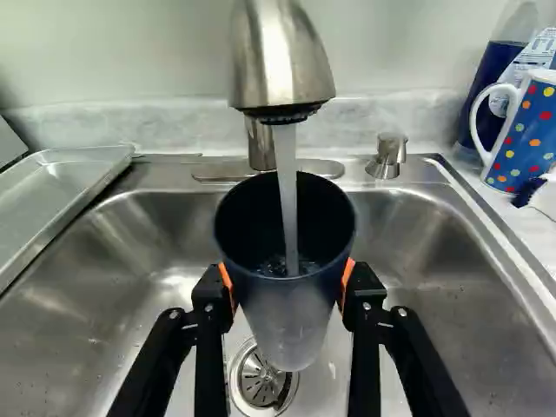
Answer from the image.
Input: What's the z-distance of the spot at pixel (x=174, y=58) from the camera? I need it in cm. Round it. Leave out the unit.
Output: 34
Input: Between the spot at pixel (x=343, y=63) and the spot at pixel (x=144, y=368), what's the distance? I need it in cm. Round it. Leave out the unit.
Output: 43
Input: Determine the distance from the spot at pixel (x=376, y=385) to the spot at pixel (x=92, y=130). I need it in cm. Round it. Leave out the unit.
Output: 58
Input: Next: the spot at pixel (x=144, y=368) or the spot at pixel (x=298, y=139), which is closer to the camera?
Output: spot at pixel (x=144, y=368)
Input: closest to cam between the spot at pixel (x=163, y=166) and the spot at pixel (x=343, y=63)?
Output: spot at pixel (x=343, y=63)
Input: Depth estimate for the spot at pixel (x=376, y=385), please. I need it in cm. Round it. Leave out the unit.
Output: 8
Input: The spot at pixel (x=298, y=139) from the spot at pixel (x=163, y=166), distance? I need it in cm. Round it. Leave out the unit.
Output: 26
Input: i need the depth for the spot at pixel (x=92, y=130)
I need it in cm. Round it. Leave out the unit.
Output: 40
